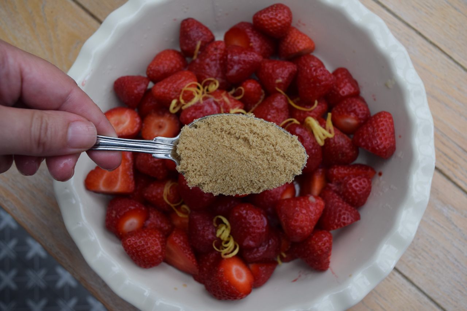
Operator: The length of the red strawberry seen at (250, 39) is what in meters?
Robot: 0.036 m
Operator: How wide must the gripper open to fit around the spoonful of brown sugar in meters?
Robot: 0.043 m
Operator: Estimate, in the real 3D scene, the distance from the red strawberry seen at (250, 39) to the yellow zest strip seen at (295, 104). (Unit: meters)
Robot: 0.056 m
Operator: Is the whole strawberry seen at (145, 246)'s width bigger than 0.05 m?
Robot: no
